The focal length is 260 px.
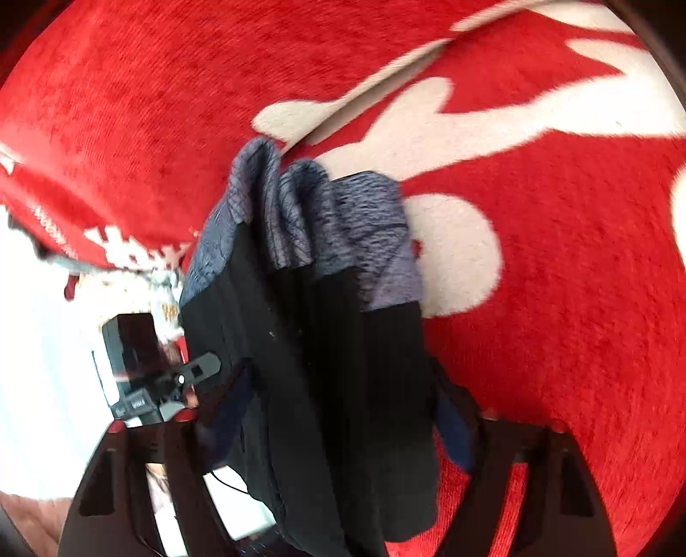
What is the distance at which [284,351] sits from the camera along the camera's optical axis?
98 millimetres

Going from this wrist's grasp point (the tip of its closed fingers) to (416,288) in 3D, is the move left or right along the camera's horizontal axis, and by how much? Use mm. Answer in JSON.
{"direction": "right", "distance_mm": 30}

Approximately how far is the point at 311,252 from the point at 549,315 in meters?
0.098

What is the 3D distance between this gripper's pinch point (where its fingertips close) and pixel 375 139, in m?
0.130

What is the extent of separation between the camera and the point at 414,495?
0.087m

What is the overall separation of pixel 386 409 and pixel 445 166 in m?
0.109

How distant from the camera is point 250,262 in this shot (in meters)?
0.106

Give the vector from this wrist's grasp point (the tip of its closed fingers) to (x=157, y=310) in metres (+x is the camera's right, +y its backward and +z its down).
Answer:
(-0.520, -0.491, 0.018)

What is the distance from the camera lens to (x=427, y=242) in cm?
11.7

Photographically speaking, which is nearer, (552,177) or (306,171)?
(552,177)

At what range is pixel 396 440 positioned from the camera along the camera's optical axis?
90 millimetres

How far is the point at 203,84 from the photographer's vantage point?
115 millimetres

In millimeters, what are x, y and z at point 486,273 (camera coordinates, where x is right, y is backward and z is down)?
(59, -95, -8)

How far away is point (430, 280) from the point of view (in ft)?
0.381

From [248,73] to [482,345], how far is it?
19.9cm

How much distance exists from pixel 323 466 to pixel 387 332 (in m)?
0.064

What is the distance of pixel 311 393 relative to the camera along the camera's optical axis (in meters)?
0.096

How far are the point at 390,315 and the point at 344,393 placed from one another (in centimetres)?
3.4

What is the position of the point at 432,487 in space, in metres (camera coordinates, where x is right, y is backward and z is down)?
(0.041, -0.089, 0.087)

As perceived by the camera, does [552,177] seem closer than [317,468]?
Yes

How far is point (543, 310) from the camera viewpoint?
0.077 metres

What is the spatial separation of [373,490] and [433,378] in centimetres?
5.4

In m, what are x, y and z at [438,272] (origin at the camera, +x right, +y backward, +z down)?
(0.044, -0.113, -0.009)

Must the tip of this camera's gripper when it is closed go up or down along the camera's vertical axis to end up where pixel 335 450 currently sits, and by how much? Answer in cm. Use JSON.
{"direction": "down", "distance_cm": 2.8}
